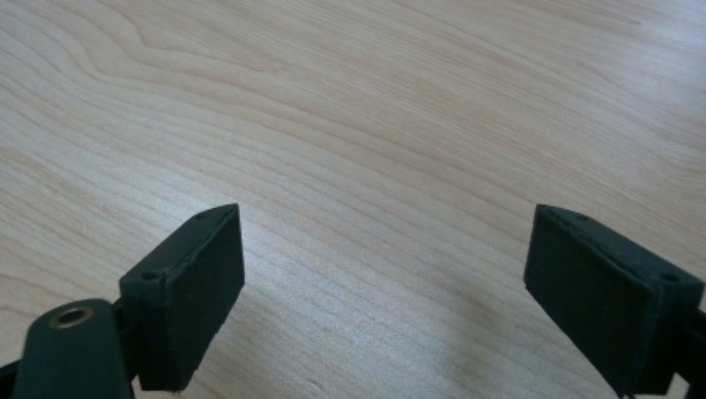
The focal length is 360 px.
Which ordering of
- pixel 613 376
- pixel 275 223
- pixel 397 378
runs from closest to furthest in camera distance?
pixel 613 376 → pixel 397 378 → pixel 275 223

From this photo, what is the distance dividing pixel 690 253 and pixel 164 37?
24.3 cm

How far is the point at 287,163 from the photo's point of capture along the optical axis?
14.4 cm

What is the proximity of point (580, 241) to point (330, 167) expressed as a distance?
0.091 metres

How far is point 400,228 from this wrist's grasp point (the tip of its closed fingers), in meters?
0.021

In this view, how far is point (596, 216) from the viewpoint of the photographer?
0.449 ft

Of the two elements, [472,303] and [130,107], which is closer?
[472,303]

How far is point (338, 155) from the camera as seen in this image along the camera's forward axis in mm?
147

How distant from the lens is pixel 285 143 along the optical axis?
0.149 meters

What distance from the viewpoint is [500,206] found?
13.7cm

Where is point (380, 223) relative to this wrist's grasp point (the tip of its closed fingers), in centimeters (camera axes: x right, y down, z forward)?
(0.1, 0.2, 1.9)

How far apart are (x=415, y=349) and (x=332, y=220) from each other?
52 mm

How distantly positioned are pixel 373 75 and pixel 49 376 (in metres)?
0.157

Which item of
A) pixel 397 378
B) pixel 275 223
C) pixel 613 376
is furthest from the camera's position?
pixel 275 223

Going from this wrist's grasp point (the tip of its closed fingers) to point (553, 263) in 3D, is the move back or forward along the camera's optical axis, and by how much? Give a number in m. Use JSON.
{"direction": "back", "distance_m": 0.028}

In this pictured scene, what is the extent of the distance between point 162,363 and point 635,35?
10.36 inches

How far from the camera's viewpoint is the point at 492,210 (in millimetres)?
136

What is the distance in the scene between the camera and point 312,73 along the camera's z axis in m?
0.170

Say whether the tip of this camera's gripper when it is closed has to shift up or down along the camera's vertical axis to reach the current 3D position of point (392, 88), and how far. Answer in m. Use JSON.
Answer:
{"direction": "up", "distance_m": 0.058}

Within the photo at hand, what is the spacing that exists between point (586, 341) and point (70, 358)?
0.304 feet

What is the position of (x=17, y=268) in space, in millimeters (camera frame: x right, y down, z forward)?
(-111, 23, 119)

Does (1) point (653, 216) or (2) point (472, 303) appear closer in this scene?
(2) point (472, 303)

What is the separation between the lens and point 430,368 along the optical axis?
0.107 m

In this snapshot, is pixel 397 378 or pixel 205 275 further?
pixel 397 378

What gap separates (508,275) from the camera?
0.123 metres

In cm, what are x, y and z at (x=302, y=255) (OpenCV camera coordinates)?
(-1.7, 1.9, 12.5)

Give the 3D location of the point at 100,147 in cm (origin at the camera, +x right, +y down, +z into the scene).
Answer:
(-10.1, -2.1, 14.4)
